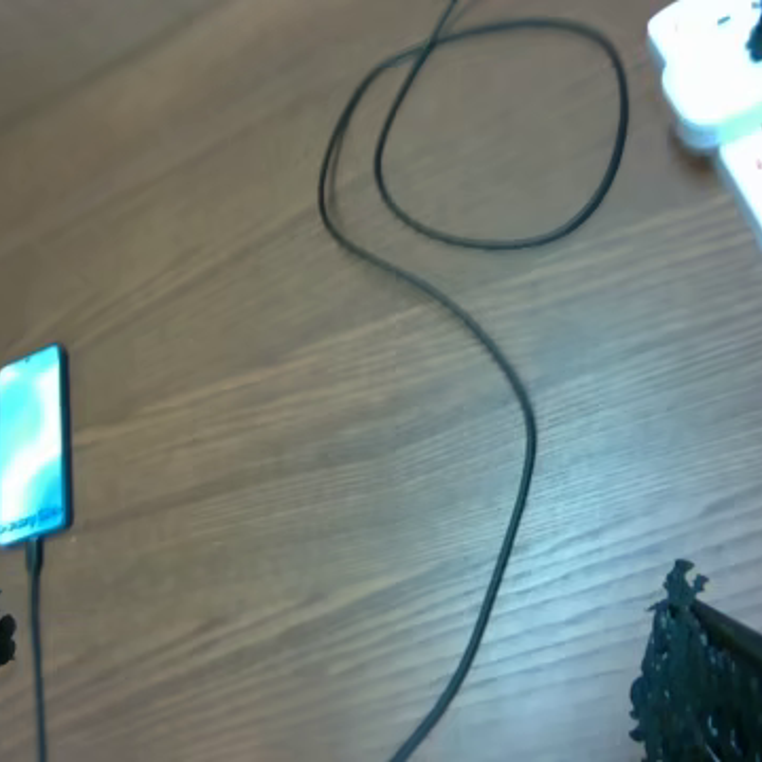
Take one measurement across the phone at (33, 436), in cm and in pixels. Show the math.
Physical size ≈ 15.6 cm
Edge pixels: (33, 354), (33, 536)
Size in the image = 536 − 354 = 182 px
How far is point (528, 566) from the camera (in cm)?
37.8
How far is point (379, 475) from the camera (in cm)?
43.2
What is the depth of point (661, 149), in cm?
41.7
